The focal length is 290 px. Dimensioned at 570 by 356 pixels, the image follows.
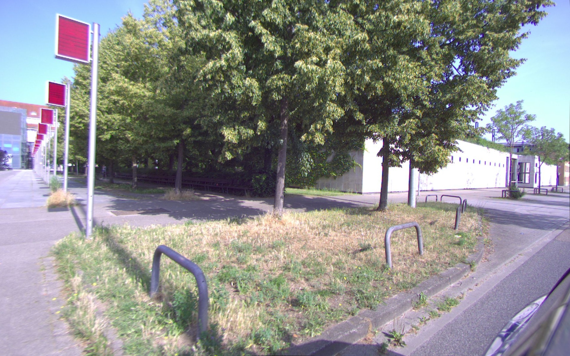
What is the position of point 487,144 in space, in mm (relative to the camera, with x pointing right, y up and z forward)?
(27636, 3827, 39529)

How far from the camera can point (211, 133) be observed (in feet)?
23.2

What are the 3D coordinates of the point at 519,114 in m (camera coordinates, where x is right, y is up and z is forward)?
(17.81, 4.35, 21.98)

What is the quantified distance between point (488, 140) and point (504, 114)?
19.2 meters

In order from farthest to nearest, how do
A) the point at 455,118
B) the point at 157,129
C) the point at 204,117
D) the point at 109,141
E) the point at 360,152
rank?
the point at 360,152, the point at 109,141, the point at 157,129, the point at 455,118, the point at 204,117

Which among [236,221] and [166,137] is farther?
[166,137]

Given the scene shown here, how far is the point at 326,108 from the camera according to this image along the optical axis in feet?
17.7

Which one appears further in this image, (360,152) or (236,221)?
(360,152)

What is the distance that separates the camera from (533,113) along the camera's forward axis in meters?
21.2

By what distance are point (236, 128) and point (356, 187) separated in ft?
54.1

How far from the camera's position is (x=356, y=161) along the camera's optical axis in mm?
21595

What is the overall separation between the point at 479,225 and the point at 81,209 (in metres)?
11.5

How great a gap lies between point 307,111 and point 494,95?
22.1 ft

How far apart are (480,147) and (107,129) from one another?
135 feet

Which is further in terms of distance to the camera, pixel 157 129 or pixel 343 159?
pixel 343 159

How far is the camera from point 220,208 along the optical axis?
10577 millimetres

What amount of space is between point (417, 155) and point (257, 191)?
8352 mm

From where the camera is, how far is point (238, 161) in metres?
19.4

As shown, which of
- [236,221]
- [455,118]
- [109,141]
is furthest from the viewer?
[109,141]

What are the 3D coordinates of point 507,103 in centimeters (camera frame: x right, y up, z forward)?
(1746, 529, 2272)

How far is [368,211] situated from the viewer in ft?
34.5

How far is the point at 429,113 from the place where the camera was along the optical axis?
9.22 metres

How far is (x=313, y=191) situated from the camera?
2131 centimetres
